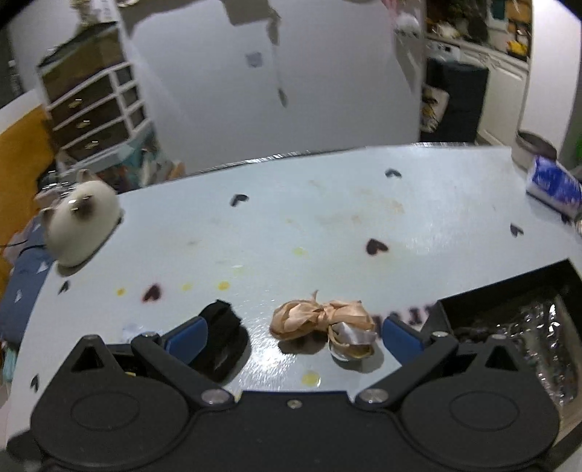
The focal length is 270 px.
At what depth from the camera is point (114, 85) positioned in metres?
0.61

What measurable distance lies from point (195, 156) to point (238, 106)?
11.66 inches

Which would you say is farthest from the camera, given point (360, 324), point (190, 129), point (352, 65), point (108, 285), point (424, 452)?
point (190, 129)

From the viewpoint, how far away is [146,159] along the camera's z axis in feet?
2.92

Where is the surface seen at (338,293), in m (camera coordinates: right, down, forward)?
(0.044, 0.044, 0.288)

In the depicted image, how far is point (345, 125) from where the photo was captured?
1.02m

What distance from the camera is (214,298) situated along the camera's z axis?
0.984 ft

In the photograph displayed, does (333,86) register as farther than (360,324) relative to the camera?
Yes

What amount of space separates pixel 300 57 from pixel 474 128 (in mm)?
944

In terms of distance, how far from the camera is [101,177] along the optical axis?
2.455ft

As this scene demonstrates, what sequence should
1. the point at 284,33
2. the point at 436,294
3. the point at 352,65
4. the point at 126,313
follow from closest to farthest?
the point at 436,294 → the point at 126,313 → the point at 284,33 → the point at 352,65

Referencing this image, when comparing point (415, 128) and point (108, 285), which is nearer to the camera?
point (108, 285)

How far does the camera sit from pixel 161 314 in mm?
292

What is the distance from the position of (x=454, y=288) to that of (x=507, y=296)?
69 millimetres

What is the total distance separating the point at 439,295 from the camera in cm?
26.7

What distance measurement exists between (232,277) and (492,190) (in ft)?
1.45

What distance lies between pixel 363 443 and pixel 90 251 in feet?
1.65

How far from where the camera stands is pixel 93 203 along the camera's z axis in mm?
365

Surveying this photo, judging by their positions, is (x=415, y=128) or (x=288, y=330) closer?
(x=288, y=330)

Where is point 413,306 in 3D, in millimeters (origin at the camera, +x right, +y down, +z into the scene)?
(123, 57, 264)

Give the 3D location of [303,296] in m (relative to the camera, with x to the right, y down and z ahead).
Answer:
(0.007, 0.047, 0.290)

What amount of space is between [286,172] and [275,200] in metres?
0.08

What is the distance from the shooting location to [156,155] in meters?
0.97
